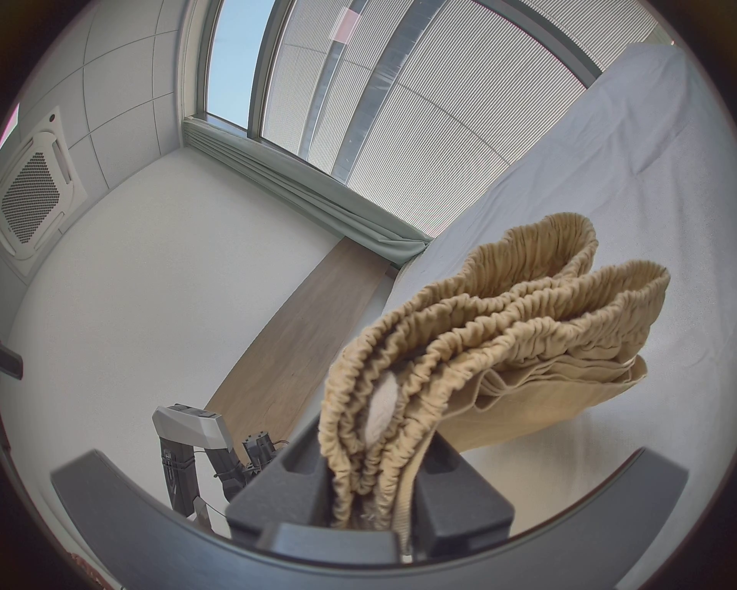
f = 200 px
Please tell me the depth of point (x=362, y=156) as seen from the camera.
102.8 centimeters
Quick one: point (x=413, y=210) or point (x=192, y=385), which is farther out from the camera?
point (x=413, y=210)
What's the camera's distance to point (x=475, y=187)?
89.5 centimeters
